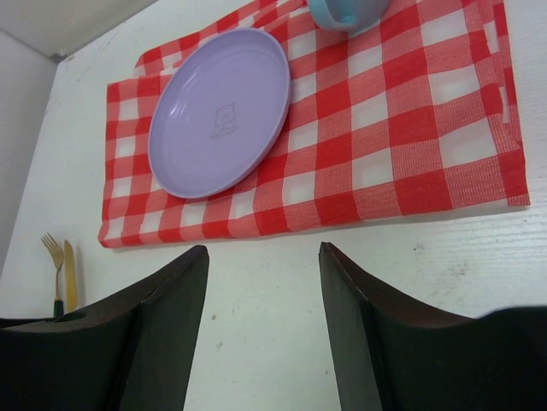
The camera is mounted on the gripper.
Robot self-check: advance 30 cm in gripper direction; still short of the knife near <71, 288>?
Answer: no
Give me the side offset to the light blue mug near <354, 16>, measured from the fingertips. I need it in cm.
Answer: 7.6 right
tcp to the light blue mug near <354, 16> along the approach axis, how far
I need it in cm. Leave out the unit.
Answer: 23.7
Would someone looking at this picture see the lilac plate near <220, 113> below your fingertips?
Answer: no
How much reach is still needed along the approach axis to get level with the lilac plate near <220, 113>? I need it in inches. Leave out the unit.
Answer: 9.8
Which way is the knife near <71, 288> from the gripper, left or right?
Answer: left
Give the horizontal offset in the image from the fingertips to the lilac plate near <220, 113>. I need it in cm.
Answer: 5.5 left
